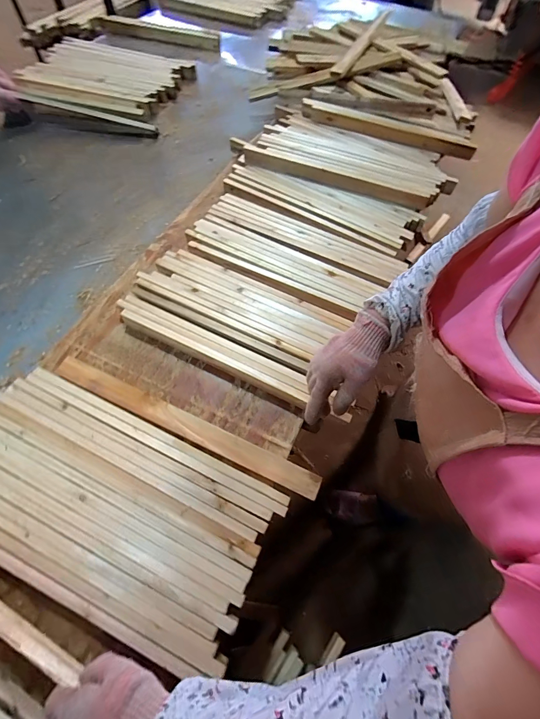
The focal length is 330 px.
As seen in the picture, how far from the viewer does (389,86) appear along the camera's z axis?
994mm

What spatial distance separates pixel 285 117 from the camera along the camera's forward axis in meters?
0.974

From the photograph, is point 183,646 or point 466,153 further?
point 466,153

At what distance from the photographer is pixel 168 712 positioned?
323 mm

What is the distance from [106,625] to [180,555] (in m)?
0.112

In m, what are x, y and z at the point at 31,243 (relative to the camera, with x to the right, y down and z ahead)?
(-0.571, -0.280, 0.808)

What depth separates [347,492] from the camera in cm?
117.1

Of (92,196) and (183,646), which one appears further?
(92,196)

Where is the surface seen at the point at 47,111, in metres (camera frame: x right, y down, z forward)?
(-0.691, -0.777, 1.034)

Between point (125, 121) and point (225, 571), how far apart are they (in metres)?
1.249

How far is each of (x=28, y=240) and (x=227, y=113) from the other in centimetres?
70.7

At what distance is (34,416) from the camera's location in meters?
0.563

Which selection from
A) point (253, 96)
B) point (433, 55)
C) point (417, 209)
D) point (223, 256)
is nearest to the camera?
point (223, 256)

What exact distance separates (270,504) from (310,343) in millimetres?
289

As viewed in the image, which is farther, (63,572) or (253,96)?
(253,96)

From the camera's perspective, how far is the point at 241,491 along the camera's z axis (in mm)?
523

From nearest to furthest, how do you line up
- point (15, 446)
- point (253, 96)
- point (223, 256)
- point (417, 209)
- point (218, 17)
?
point (15, 446), point (223, 256), point (417, 209), point (253, 96), point (218, 17)

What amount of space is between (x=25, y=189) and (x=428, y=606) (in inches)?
65.74

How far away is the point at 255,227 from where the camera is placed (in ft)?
2.539

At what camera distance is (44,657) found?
1.292 ft

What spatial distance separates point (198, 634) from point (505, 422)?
459 millimetres

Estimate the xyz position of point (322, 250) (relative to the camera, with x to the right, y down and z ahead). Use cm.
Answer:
(12.2, -24.9, 74.4)

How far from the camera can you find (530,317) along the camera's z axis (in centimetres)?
21.8
